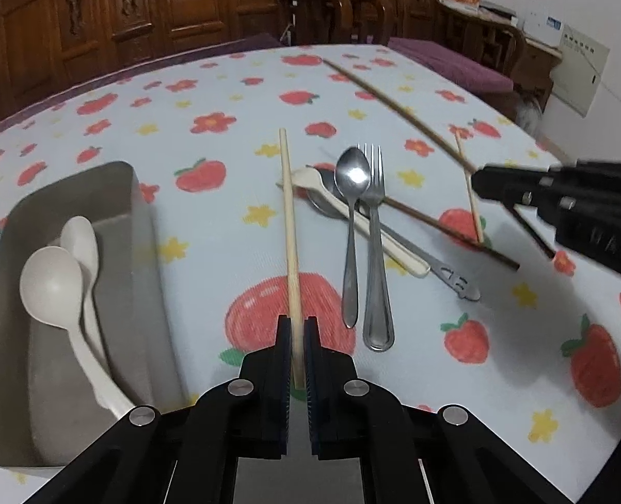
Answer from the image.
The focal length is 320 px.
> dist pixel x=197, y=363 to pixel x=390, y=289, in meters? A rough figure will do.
0.13 meters
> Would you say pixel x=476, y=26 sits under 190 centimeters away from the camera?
yes
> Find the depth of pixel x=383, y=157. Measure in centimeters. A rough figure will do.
31 centimeters
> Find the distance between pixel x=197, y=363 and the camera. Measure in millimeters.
168 millimeters
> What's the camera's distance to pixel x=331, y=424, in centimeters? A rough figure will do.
7 centimeters
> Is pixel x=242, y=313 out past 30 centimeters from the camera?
no
